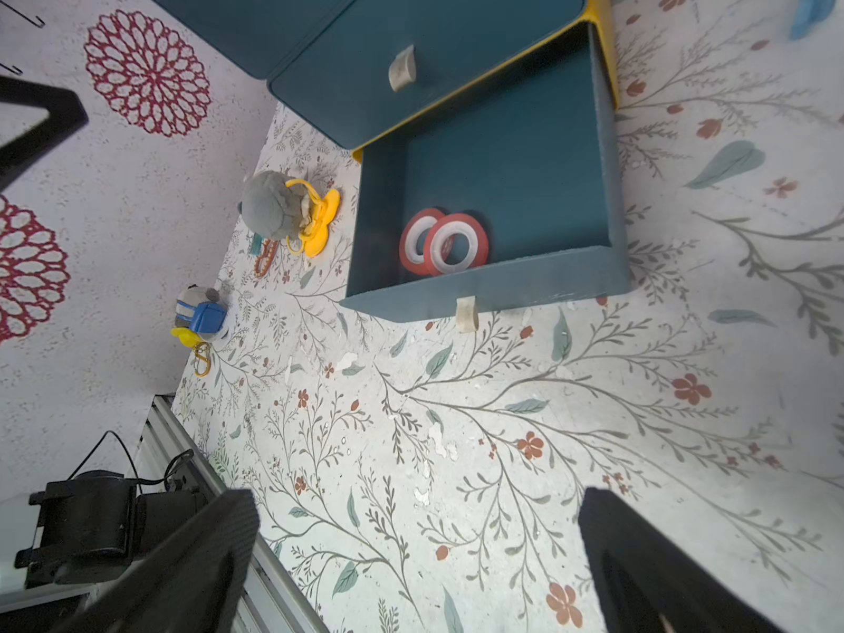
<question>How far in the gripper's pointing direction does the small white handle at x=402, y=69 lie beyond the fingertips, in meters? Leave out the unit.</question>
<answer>0.168</answer>
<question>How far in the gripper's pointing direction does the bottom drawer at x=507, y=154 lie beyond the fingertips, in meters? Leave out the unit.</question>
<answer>0.245</answer>
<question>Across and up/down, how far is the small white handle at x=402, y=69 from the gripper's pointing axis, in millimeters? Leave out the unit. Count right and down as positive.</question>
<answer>(-10, -112)</answer>
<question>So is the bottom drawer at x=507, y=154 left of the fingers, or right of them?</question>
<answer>right</answer>
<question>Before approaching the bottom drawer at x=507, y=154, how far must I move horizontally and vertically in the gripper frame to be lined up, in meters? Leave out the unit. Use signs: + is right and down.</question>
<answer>(0.070, -0.065)</answer>
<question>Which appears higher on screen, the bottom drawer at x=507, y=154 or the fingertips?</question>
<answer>the bottom drawer at x=507, y=154</answer>
